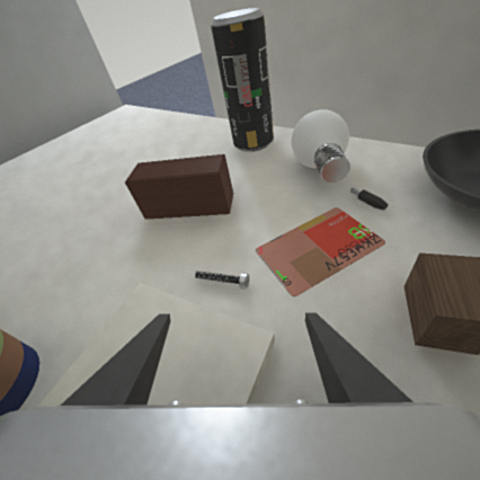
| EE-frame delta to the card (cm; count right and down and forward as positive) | [6, -1, 7] |
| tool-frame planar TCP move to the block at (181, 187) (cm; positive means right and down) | [-5, -5] |
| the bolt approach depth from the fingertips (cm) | 5 |
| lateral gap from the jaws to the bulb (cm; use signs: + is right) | 8 |
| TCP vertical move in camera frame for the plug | up |
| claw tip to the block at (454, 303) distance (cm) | 11 |
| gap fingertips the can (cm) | 24 |
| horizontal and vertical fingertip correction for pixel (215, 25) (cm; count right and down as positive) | [-2, -19] |
